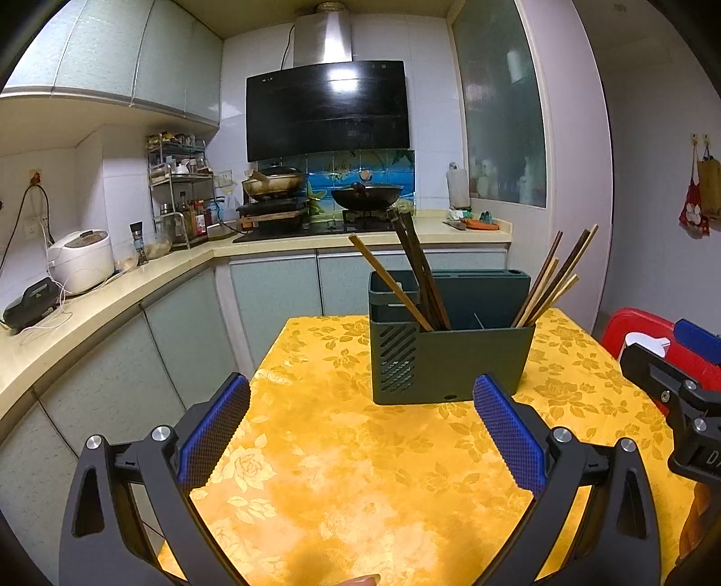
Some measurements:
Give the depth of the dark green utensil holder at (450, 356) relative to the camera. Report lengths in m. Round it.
Around 0.32 m.
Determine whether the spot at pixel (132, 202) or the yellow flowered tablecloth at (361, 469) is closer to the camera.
The yellow flowered tablecloth at (361, 469).
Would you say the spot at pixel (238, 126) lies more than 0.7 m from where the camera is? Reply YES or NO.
YES.
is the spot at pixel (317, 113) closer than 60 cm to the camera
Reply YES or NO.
NO.
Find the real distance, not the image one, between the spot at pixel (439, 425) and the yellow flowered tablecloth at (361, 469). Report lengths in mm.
Around 113 mm.
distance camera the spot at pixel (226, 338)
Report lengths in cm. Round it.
Around 113 cm.
